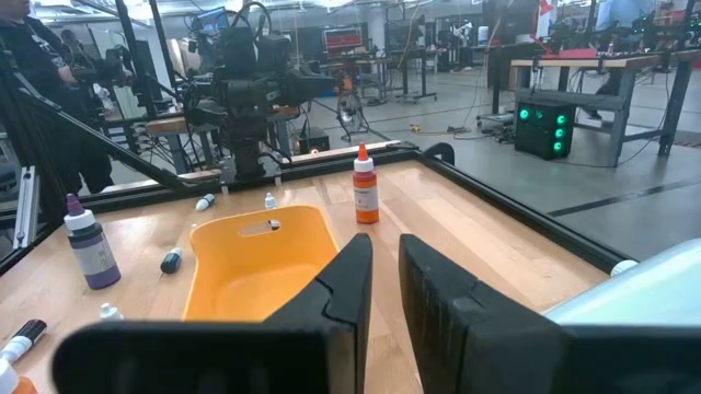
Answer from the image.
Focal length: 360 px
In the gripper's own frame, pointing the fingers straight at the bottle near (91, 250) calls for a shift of 31.8 centimeters to the left and 14.9 centimeters down.
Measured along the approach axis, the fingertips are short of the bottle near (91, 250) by 27.4 centimeters.
